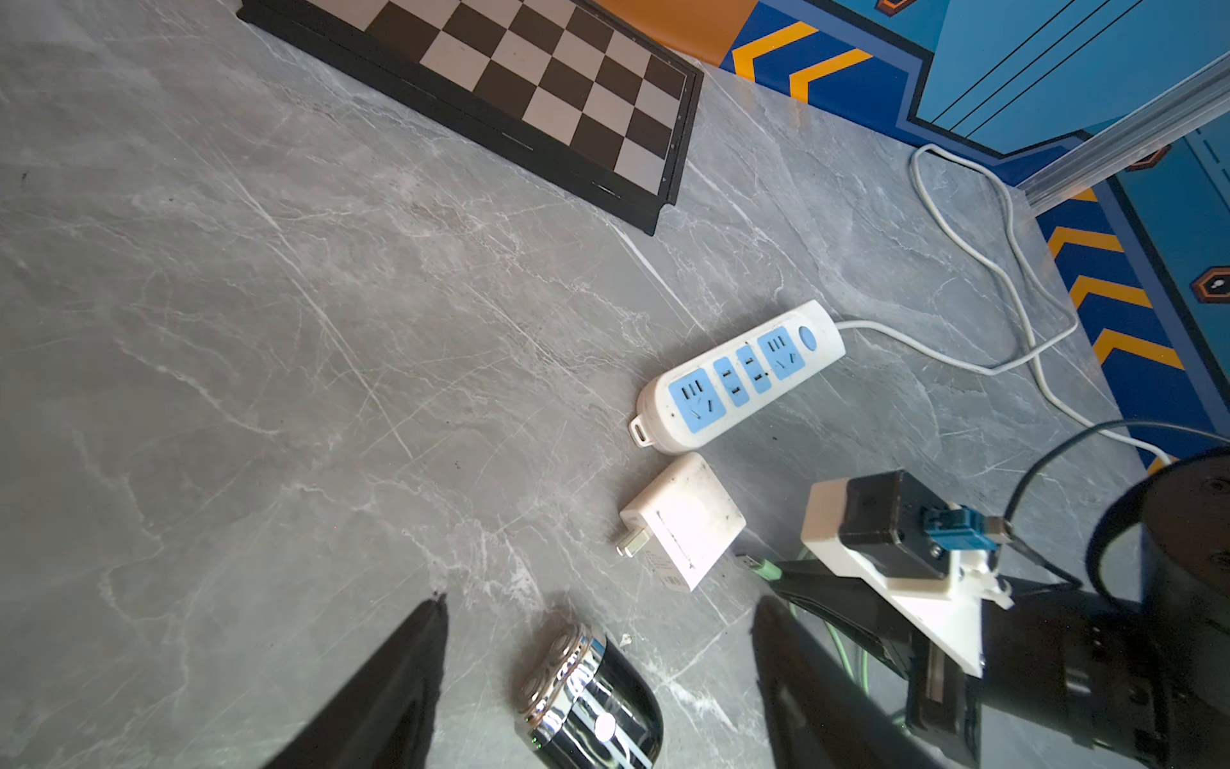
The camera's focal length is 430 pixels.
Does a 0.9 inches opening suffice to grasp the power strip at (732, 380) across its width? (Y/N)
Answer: N
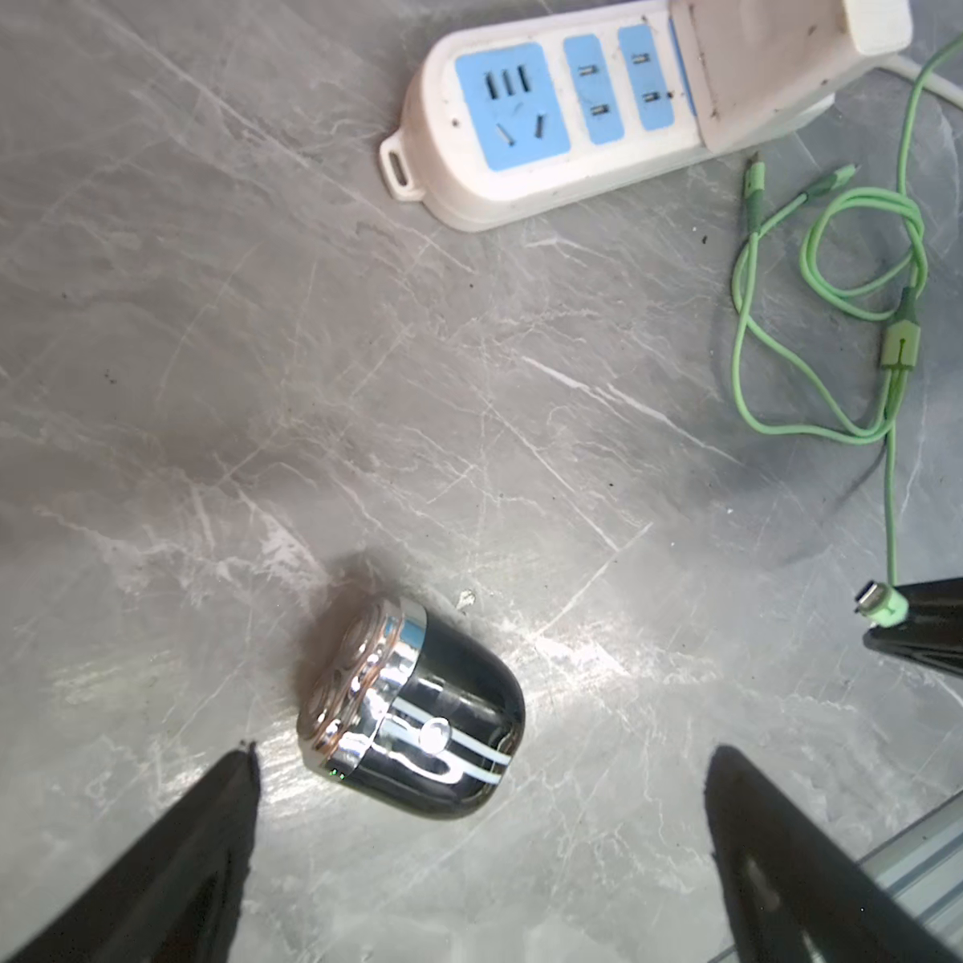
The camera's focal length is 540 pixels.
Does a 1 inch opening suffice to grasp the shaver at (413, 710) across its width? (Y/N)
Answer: N
